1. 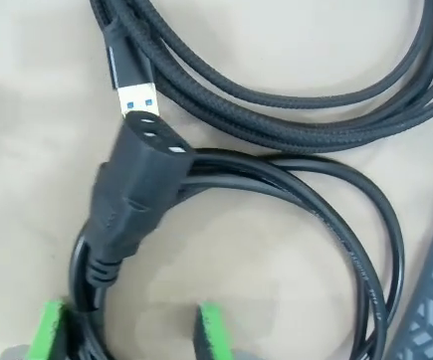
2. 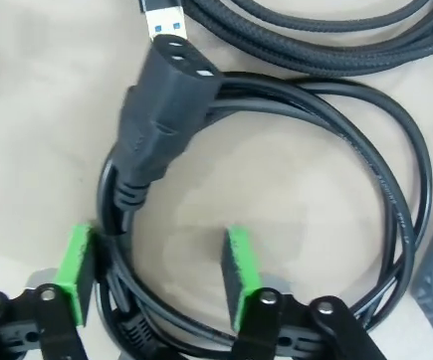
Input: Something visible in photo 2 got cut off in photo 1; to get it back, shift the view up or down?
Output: Down.
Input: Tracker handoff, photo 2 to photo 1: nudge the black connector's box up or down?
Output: Down.
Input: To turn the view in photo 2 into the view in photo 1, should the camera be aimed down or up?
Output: Up.
